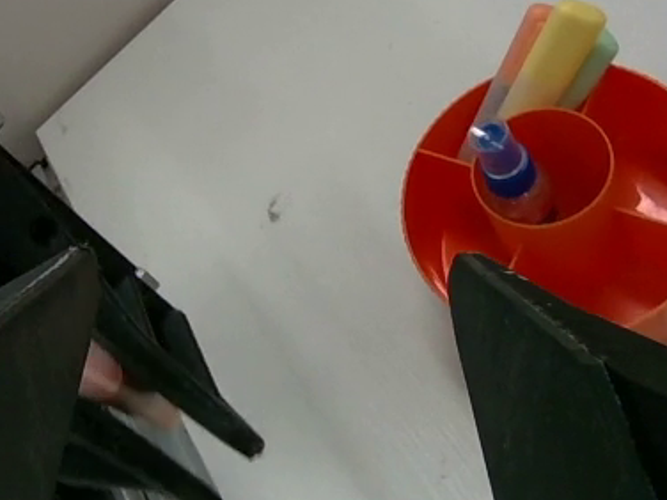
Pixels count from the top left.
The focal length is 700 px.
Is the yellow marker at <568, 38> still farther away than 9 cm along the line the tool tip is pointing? yes
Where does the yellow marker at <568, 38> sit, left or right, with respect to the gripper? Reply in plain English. The answer is right.
